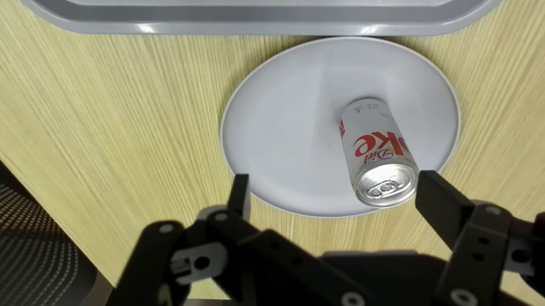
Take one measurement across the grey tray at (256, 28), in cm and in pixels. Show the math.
Real span ≈ 37.6 cm
Edges: (42, 18), (480, 18)
Apparent span = 480 − 42 = 438 px
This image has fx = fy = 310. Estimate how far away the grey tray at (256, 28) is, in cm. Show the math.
Depth = focal length × real span ÷ apparent span = 310 × 37.6 ÷ 438 = 26.6 cm
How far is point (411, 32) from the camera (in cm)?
26.7
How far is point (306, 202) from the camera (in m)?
0.44
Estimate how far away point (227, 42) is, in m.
0.30
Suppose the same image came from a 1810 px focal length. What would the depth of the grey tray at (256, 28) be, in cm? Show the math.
Depth = focal length × real span ÷ apparent span = 1810 × 37.6 ÷ 438 = 155.4 cm
